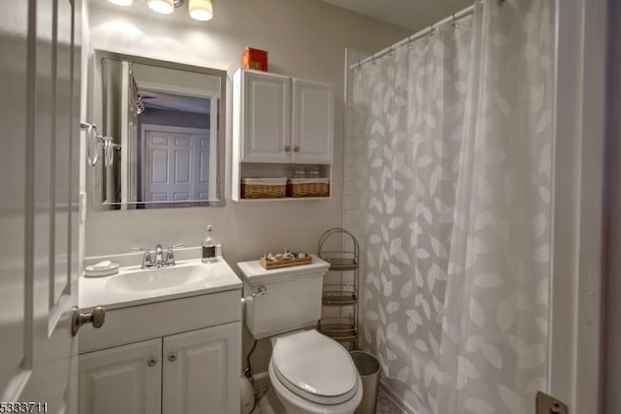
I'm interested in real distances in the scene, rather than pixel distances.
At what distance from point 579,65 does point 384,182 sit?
4.91 ft

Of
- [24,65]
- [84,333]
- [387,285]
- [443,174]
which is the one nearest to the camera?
[24,65]

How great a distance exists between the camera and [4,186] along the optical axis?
40 centimetres

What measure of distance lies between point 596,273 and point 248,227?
1724mm

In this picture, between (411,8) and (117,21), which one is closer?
(117,21)

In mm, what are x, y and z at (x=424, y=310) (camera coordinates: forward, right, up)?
(1644, 594, -535)

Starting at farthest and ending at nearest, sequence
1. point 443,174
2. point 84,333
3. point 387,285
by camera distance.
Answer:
point 387,285 > point 443,174 > point 84,333

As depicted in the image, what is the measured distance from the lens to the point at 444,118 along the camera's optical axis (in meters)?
1.51

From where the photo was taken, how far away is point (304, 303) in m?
1.82

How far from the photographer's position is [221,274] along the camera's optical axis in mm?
1564

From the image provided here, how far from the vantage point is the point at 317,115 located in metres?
1.92

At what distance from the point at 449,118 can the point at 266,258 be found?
1189 mm

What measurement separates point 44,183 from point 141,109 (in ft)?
4.17

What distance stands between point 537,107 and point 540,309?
72 cm

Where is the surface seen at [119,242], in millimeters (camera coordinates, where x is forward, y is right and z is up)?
(1636, -988, -183)

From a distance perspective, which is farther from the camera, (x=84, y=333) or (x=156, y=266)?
(x=156, y=266)

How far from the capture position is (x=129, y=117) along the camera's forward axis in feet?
5.33

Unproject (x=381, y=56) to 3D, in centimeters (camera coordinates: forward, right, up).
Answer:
(193, 43, 92)

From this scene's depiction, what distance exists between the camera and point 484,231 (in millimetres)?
1236

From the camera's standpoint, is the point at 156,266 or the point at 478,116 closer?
the point at 478,116

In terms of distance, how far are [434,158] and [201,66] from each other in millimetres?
1349

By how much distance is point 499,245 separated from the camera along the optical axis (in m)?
1.21

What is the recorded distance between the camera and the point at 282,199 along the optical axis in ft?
6.17
